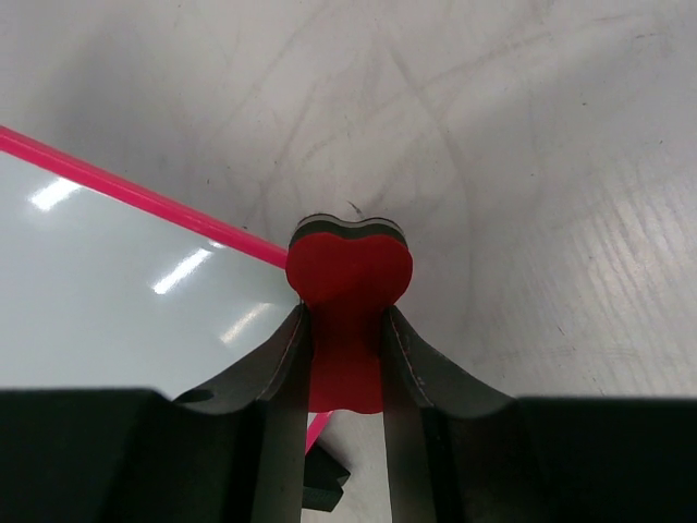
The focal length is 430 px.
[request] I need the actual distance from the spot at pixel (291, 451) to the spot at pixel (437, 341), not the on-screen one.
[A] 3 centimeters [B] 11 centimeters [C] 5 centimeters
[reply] [B]
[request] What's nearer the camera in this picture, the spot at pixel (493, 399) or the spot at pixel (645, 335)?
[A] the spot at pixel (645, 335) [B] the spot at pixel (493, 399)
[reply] [B]
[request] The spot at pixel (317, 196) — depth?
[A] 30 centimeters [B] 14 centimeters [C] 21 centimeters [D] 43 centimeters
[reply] [C]
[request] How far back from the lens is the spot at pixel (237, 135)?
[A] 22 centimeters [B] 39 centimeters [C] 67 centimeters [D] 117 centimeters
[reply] [A]
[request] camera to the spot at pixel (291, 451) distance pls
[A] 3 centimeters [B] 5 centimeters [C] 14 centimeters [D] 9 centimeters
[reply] [D]
